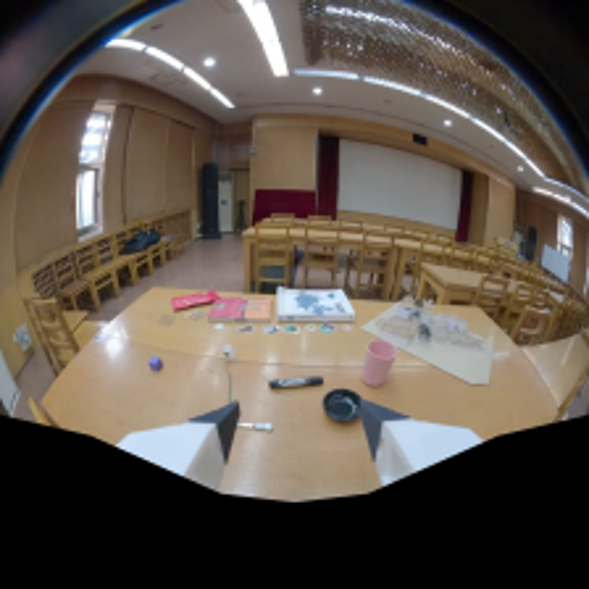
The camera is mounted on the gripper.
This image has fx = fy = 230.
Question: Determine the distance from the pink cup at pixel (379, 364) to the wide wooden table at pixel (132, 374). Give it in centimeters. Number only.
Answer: 66.4

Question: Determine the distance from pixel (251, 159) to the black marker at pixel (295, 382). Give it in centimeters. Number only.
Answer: 628.5

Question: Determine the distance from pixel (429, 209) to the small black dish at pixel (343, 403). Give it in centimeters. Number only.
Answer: 730.4

